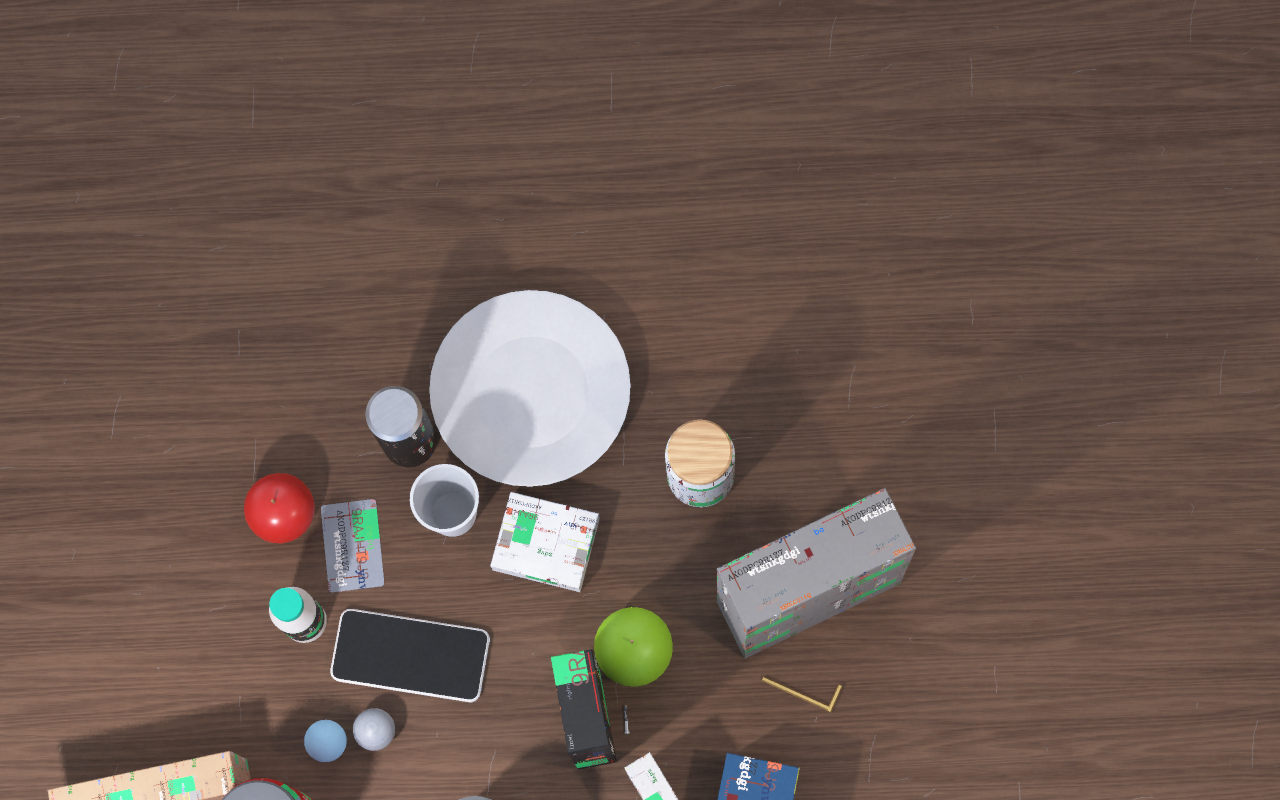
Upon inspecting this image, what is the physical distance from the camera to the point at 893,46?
2664mm

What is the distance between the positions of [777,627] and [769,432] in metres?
0.240

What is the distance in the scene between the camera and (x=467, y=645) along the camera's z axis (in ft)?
8.326

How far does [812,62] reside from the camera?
2.663 metres

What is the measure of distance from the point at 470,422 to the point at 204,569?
0.963 ft

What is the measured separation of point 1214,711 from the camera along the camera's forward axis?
251.2 cm

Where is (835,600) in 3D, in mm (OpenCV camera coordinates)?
(179, 183, 2429)

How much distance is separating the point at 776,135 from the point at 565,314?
0.280m

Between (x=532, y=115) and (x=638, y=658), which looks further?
(x=532, y=115)

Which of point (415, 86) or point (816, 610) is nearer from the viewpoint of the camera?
point (816, 610)

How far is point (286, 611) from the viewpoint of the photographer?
244.2 centimetres

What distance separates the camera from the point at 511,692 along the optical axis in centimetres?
253.5

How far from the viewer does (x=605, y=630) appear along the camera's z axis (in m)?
2.487

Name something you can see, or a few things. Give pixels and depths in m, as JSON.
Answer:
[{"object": "jar", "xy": [700, 463], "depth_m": 2.456}, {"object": "cup", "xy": [445, 499], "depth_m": 2.573}]

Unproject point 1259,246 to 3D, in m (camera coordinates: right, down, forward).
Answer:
(0.609, -0.151, 2.609)

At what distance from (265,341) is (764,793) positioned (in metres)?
0.663

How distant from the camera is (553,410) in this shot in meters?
2.589
